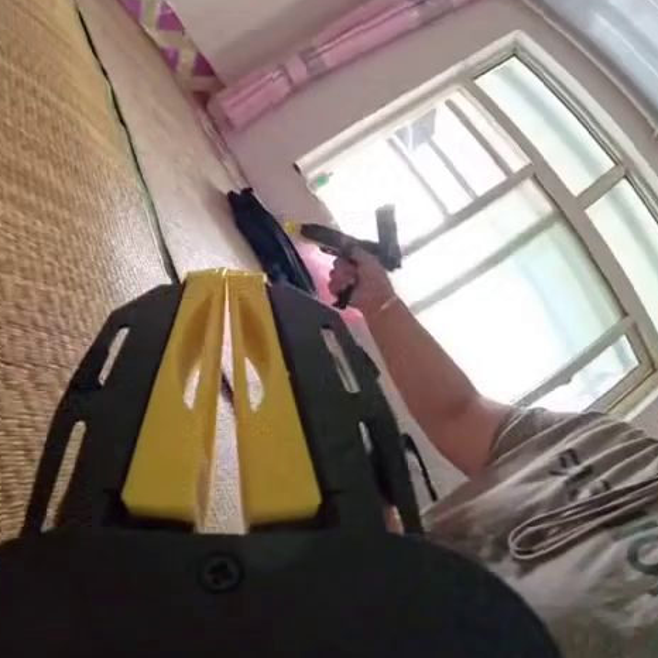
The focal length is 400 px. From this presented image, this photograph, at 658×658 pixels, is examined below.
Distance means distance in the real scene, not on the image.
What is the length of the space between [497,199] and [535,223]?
0.29m

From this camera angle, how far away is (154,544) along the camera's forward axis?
5.1 centimetres

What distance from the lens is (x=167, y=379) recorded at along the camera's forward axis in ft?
0.27

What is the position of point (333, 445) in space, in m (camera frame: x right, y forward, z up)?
(0.002, 0.077, -0.023)

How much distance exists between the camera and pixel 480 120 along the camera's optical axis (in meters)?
2.45

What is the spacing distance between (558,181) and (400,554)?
279.7 centimetres

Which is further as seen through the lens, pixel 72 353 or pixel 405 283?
pixel 405 283

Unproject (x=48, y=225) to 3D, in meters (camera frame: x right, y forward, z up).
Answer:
(-0.207, 0.237, 0.073)

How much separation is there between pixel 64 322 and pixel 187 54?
2.61 meters

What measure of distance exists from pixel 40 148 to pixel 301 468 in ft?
1.17

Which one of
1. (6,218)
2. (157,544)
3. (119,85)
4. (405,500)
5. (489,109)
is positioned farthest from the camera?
(489,109)

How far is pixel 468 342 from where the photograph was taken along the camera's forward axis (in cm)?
239.6

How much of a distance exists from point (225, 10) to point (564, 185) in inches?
94.65

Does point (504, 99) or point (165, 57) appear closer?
point (165, 57)

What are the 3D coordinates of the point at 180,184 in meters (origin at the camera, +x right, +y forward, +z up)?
(-0.293, 0.717, 0.288)

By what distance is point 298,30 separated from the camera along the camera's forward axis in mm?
2304

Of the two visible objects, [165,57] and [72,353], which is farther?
[165,57]

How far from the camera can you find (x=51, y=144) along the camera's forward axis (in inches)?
10.99

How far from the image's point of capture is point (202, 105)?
242.4 cm

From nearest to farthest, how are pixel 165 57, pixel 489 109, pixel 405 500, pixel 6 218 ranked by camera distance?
pixel 405 500 → pixel 6 218 → pixel 165 57 → pixel 489 109

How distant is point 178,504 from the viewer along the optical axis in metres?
0.06

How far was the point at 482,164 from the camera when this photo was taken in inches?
96.19

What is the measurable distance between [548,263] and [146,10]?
285.2 cm
